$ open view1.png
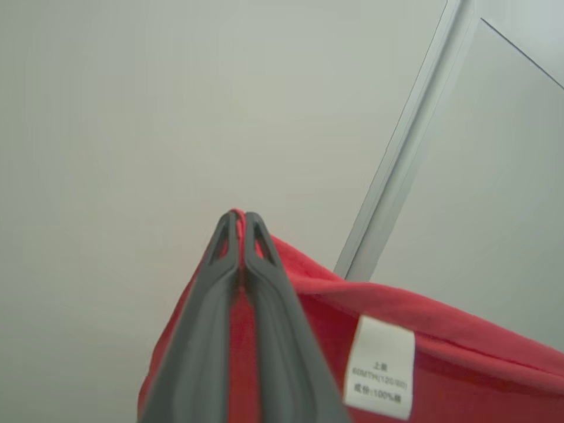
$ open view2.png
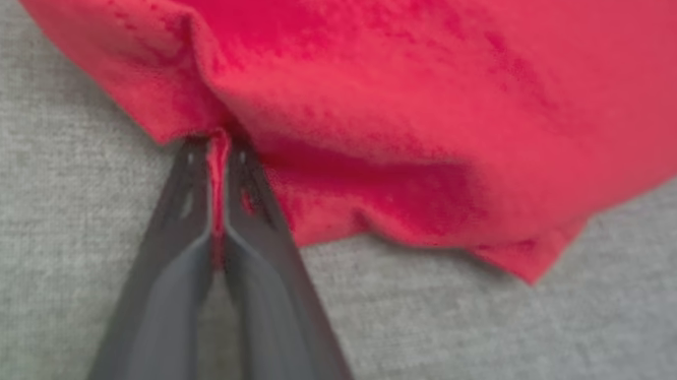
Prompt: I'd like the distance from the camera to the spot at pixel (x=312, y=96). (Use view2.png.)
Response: about 8.5 cm

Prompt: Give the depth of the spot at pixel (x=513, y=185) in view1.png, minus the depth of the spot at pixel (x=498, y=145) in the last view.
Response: 55.3 cm

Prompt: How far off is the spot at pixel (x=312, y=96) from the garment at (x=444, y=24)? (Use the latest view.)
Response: about 3.1 cm

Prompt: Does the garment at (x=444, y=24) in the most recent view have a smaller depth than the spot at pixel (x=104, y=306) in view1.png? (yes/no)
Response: yes

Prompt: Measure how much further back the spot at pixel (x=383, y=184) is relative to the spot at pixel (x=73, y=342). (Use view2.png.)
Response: about 2.1 cm

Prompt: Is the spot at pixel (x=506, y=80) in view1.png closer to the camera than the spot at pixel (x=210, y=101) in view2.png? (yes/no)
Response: no

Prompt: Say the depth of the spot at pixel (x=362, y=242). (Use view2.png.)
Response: about 10.0 cm

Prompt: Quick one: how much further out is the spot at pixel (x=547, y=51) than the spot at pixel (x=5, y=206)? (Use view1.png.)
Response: about 33.5 cm

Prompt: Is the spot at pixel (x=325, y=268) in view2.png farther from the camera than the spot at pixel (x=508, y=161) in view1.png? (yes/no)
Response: no

